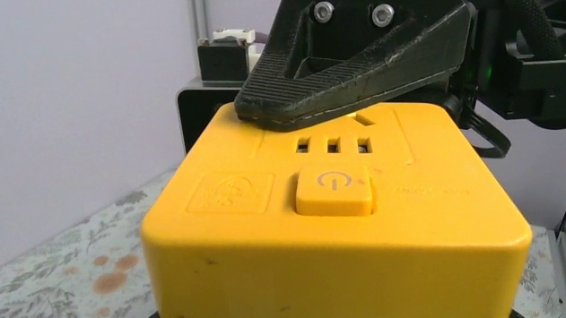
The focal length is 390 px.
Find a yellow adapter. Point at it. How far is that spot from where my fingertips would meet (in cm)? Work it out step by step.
Where the fingertips would meet: pixel (329, 312), depth ~ 9.5 cm
Yellow adapter: pixel (337, 231), depth ~ 5.6 cm
Forward = object depth - fingertip depth = 5.6 - 9.5 = -3.9 cm
Right of the fingertips ~ 0.0 cm
Down from the fingertips ~ -2.6 cm
Distance = sqrt(forward**2 + right**2 + down**2) = sqrt((-3.9)**2 + 0.0**2 + (-2.6)**2) = 4.7 cm
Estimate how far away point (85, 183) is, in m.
0.625
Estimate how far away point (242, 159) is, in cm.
7.4
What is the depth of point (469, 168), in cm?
7.0
